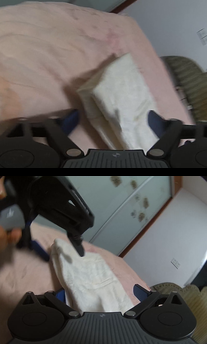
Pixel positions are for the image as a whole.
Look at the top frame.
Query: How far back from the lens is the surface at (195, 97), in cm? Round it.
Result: 143cm
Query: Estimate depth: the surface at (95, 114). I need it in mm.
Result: 152mm
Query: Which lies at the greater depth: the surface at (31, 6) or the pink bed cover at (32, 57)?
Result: the surface at (31, 6)
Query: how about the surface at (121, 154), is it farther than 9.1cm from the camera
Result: no
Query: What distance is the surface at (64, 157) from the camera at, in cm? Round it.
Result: 6cm
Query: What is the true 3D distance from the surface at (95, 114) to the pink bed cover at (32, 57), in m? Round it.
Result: 0.10m
